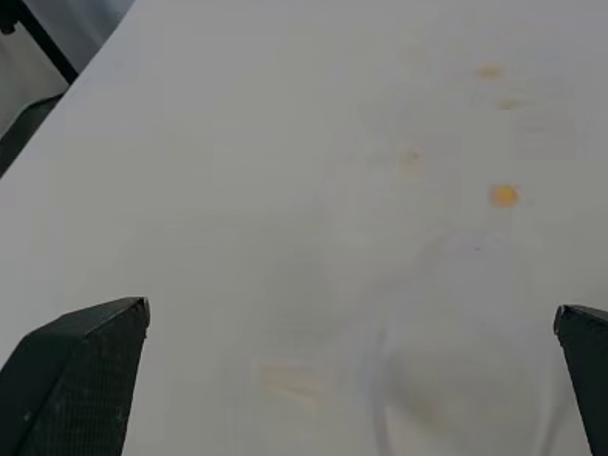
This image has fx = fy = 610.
Prompt: From the camera, how far is the funnel seen at 460,422 in centimetres?
Response: 15.6 cm

Prompt: Depth to the surface at 330,234, please. I need it in centimetres.
Response: 22.5 cm

Prompt: Can you tell me which is farther away, the surface at 3,23 or the surface at 39,436?
Response: the surface at 3,23

Prompt: the surface at 313,422 or the surface at 17,348 nearer to camera
Response: the surface at 17,348

Prompt: What's the range from the camera to the surface at 481,215 in centimetres?
Response: 20.5 cm

Prompt: How far does the camera sit from the surface at 520,108 in centimetres?
Response: 23.8 cm

Prompt: Using depth, how far is the surface at 330,234 from the funnel seen at 460,422 in centimetres?
Response: 9.0 cm

